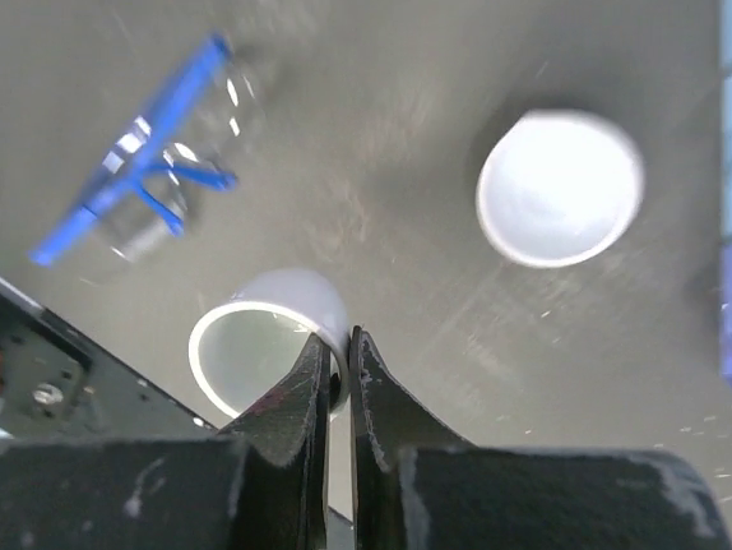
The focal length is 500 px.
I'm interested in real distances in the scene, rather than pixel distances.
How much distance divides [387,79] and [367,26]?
2.5 centimetres

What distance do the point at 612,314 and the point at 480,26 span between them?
0.152 meters

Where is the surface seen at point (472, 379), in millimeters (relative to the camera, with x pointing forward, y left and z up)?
(279, -59, -58)

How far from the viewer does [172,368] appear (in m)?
0.316

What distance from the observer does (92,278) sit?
30.4cm

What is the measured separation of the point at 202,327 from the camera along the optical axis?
0.136 meters

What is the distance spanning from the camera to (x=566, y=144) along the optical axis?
0.212 m

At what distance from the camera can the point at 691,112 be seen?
0.215 m

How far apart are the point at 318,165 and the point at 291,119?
2.6 centimetres

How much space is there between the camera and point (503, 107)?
0.750ft

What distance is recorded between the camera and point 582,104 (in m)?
0.222

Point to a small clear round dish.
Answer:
(263, 347)

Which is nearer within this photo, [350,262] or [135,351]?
[350,262]

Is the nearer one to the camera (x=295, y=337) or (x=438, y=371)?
(x=295, y=337)

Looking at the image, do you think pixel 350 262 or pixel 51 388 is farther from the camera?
pixel 51 388

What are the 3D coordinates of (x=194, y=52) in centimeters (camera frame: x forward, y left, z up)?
(24.6, 8.6, 11.1)

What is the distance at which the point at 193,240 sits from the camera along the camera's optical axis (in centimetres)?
28.2

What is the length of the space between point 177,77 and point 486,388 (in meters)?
0.233
